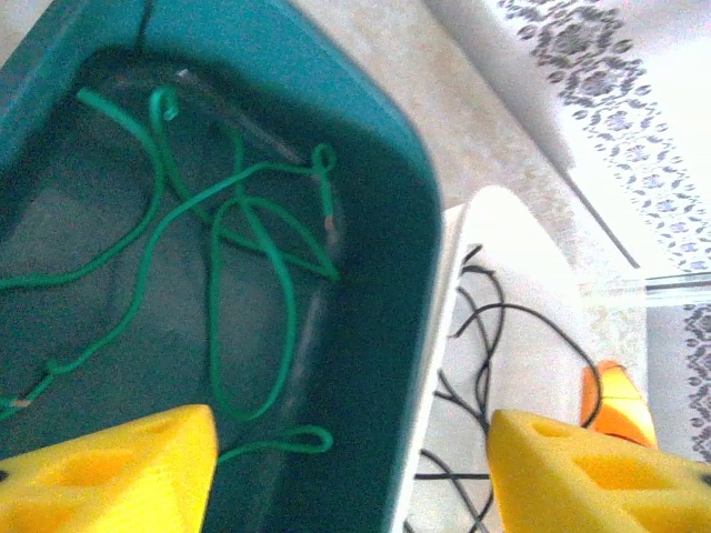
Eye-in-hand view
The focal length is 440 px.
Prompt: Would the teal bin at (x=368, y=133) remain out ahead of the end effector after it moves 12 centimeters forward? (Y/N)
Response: Y

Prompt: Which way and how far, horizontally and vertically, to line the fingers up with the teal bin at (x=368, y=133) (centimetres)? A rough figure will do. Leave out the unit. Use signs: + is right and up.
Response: (1, 4)

